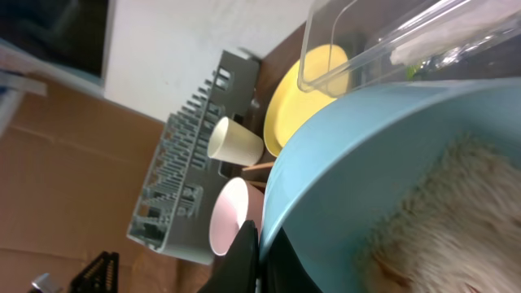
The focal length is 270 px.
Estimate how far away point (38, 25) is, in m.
0.850
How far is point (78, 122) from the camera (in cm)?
101.4
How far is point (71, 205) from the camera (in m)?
0.950
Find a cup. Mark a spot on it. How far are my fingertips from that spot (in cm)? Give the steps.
Where the fingertips would meet: pixel (257, 242), depth ≈ 9.5 cm
Cup: pixel (236, 146), depth ≈ 46.1 cm
Forward = object depth - fingertip depth = 46.1 - 9.5 = 36.6 cm
Right of the fingertips ≈ -3.7 cm
Down from the fingertips ≈ -3.2 cm
Total distance = √(forward² + right² + down²) = √(36.6² + (-3.7)² + (-3.2)²) = 36.9 cm
